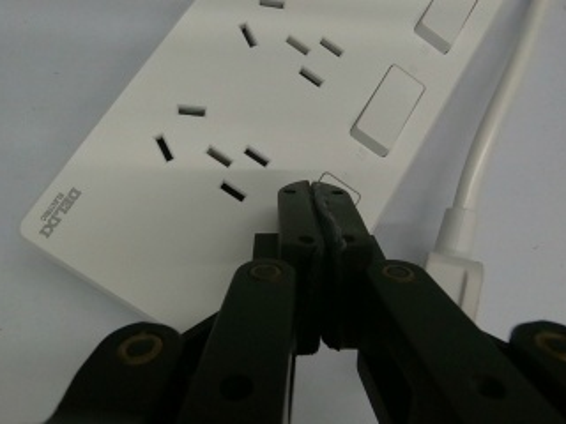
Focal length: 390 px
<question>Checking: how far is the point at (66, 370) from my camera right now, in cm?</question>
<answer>12.0 cm</answer>
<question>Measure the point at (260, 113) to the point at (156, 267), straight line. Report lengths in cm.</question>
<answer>5.4 cm</answer>
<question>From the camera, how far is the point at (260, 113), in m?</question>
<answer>0.115 m</answer>
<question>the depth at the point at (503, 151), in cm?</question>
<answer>15.4 cm</answer>
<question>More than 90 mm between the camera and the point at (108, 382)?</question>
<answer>no</answer>
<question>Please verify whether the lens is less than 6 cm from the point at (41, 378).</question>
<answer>no</answer>
